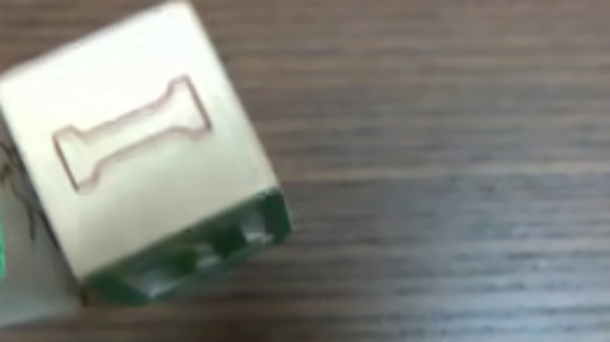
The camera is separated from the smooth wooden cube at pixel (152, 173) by 10.3 centimeters.
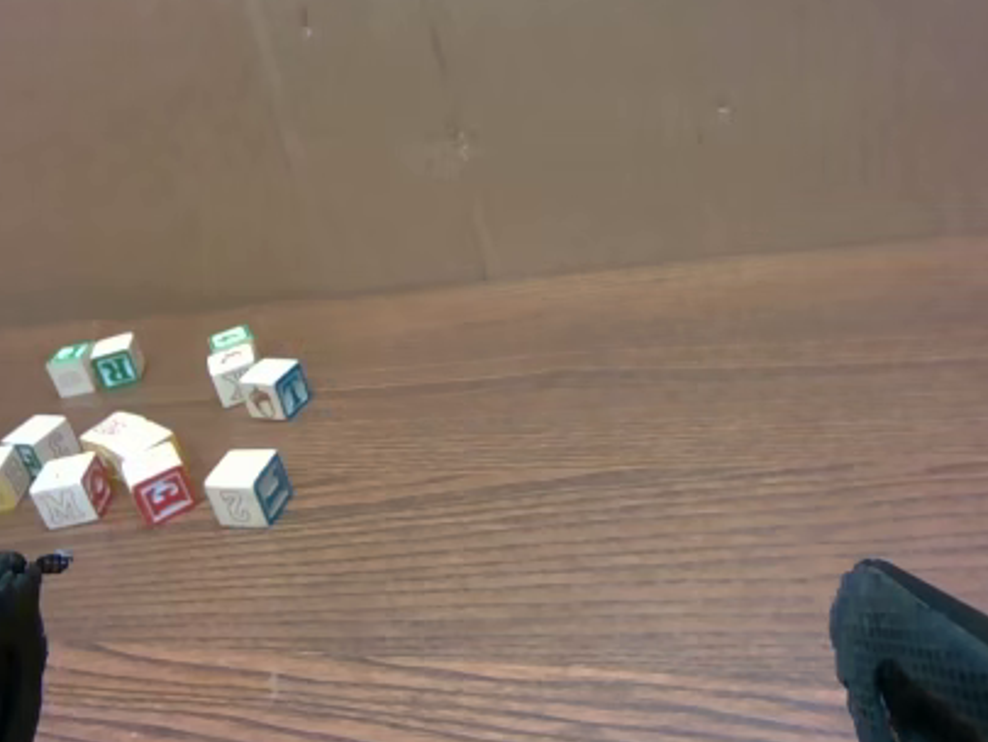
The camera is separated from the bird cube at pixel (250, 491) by 41.4 centimeters.
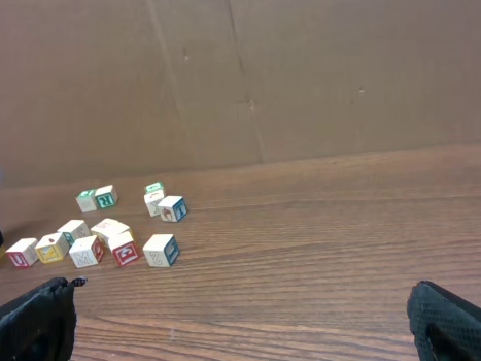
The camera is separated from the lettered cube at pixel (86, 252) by 44.9 centimeters.
